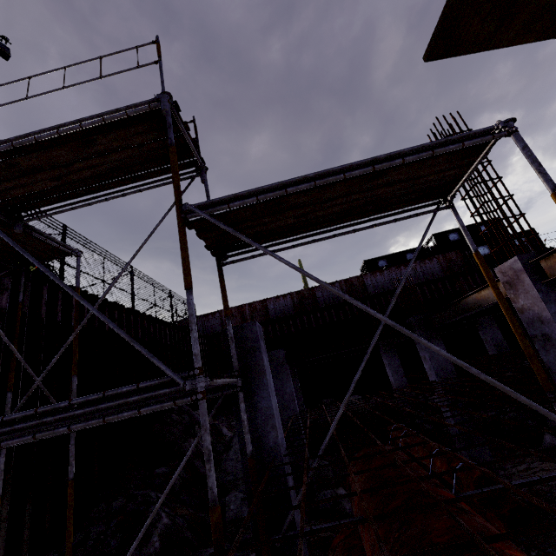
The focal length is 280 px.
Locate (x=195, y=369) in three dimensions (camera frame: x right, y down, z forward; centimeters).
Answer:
(-80, 89, 269)

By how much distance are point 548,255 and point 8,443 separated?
7.20 metres

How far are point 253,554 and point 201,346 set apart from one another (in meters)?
13.7

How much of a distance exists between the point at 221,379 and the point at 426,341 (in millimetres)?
2220

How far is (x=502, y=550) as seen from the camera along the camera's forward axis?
1958 millimetres

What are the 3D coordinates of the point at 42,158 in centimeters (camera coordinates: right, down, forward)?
(-384, -195, 453)

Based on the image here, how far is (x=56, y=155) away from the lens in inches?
179

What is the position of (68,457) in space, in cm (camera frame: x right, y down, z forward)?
(-539, 461, 715)

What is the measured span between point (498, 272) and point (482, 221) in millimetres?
985

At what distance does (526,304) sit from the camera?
181 inches

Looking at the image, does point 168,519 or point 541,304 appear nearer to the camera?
point 541,304

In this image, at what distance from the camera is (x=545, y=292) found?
4.30m

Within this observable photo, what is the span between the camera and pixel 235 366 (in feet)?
13.5

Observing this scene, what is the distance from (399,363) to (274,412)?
1113 cm

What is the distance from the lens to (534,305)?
174 inches

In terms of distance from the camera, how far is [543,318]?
14.2 ft

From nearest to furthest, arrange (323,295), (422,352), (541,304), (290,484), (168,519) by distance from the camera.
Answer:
(290,484)
(541,304)
(168,519)
(422,352)
(323,295)

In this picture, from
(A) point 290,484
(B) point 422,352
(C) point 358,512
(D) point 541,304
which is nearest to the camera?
(C) point 358,512

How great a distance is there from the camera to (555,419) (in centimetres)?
221

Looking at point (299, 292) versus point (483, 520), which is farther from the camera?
point (299, 292)

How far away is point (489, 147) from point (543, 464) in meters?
8.88

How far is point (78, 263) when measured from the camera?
6.95m
